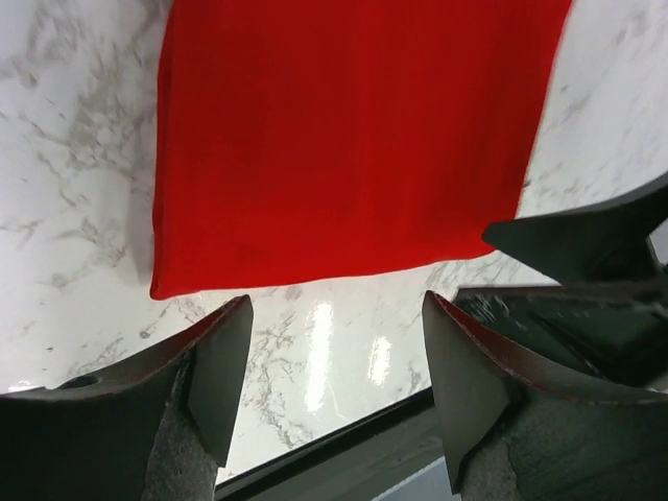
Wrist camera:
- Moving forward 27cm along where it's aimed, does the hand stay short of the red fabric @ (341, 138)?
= no
